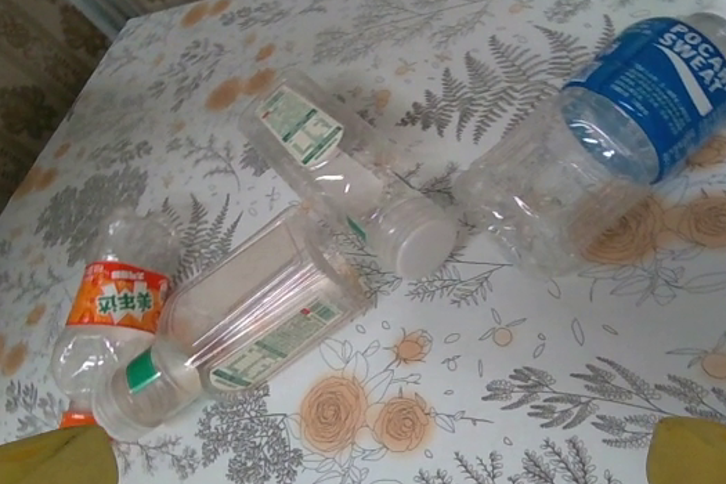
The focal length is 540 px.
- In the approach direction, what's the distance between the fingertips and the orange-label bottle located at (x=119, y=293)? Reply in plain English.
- About 22.8 centimeters, forward only.
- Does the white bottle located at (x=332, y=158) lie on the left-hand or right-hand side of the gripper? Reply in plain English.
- Should be left.
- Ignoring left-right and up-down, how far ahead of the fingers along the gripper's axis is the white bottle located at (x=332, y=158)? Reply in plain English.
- Around 21.8 centimeters to go.
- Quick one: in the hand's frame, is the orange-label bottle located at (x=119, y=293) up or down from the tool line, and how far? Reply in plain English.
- Move 10.3 centimeters down.
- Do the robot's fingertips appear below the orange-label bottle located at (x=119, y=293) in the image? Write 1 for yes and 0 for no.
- 1.
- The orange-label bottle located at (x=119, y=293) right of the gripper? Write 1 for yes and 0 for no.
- 0
